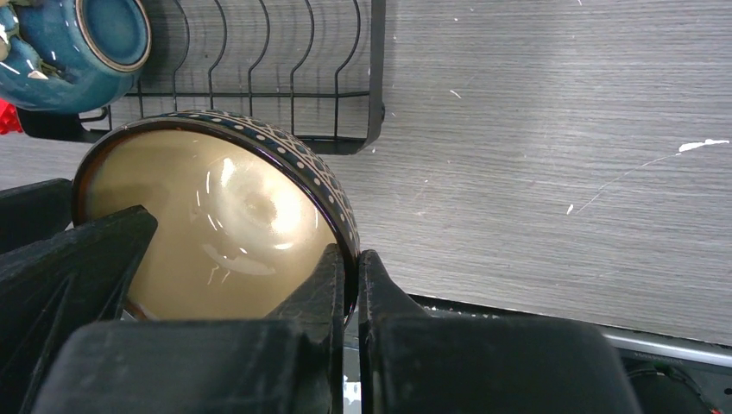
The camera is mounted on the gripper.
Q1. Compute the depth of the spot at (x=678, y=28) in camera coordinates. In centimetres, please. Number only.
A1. 23.3

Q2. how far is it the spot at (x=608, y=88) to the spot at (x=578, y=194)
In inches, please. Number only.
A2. 3.0

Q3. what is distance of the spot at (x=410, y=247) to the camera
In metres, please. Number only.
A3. 0.326

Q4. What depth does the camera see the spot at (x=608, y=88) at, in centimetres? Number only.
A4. 25.3

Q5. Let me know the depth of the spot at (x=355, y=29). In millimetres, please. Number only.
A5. 280

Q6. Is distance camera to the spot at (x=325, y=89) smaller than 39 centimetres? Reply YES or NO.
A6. YES.

